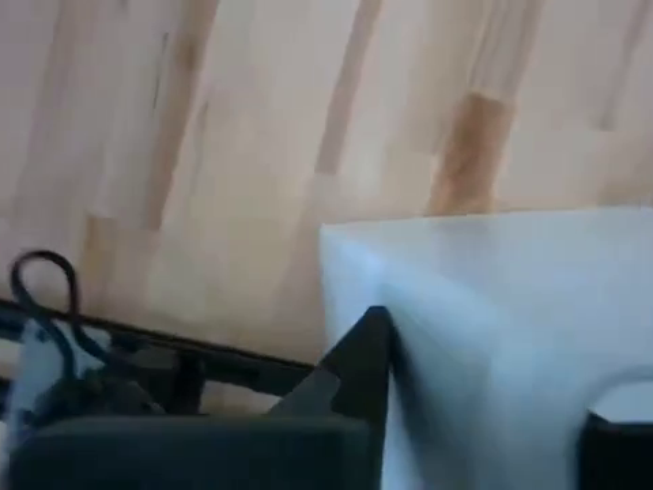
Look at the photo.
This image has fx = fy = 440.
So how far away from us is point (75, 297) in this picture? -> around 31.3 cm
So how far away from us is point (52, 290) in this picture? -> around 31.6 cm
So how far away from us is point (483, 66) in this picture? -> around 32.3 cm
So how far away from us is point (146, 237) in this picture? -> around 31.7 cm
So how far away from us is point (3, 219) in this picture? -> around 30.7 cm
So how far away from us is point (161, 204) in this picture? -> around 31.5 cm
